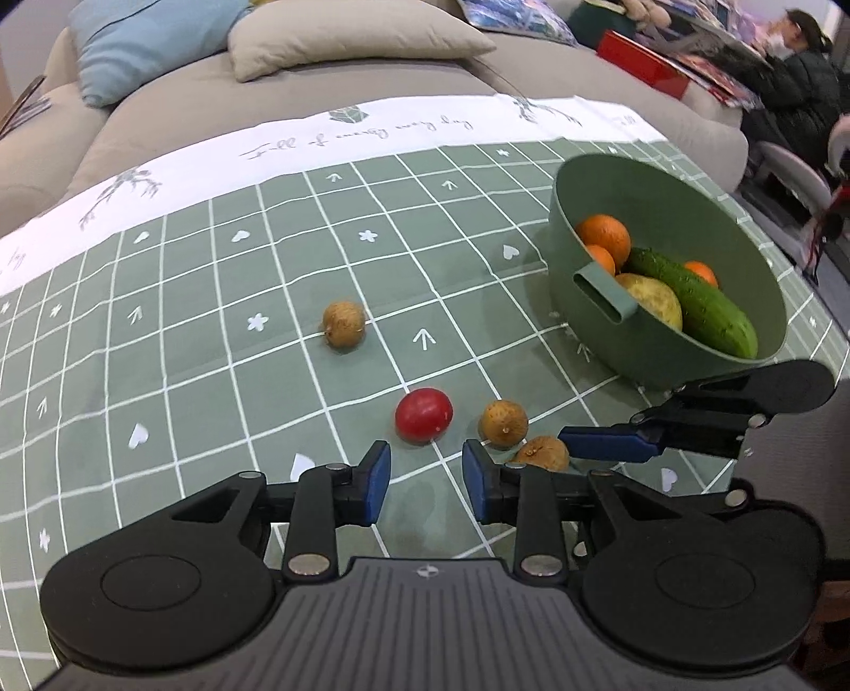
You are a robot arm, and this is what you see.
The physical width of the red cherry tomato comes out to 3 cm.
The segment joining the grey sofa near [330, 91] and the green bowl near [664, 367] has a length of 54 cm.
